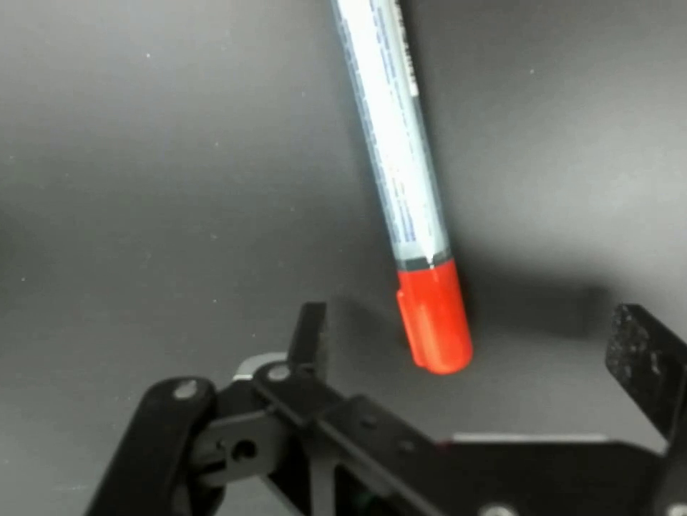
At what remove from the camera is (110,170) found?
180mm

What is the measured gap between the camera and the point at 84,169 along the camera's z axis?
18.1 centimetres

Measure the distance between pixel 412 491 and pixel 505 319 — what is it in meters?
0.111

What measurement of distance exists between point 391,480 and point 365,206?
0.347 ft

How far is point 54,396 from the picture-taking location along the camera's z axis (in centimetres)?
20.5

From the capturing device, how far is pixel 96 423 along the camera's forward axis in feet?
0.674

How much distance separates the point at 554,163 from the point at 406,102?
2.03 inches

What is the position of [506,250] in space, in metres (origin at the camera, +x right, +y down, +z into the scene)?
(0.053, -0.002, 0.168)

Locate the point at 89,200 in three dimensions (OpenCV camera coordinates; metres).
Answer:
(-0.085, -0.020, 0.183)

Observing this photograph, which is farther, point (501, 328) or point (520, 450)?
point (501, 328)

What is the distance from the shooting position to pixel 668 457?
0.256 ft

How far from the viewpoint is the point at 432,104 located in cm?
16.0

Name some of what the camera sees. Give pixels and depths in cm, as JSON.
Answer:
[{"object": "marker", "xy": [393, 143], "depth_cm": 14.9}]

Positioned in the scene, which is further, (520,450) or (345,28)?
(345,28)

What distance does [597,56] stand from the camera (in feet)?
0.494

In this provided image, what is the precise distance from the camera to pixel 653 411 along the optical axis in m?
0.132

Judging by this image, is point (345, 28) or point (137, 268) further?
point (137, 268)

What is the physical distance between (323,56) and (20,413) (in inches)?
6.90
